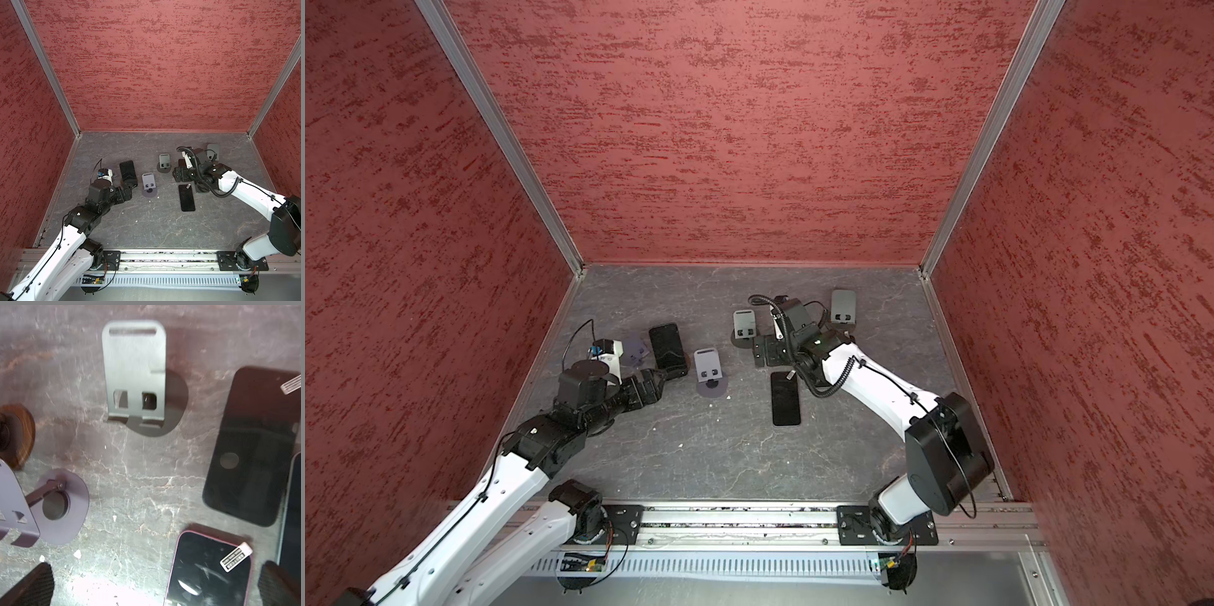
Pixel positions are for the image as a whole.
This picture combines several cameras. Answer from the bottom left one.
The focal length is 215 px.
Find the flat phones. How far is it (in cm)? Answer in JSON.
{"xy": [254, 446], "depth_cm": 21.7}
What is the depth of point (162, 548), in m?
0.229
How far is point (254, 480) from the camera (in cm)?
21.3
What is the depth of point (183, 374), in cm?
25.8
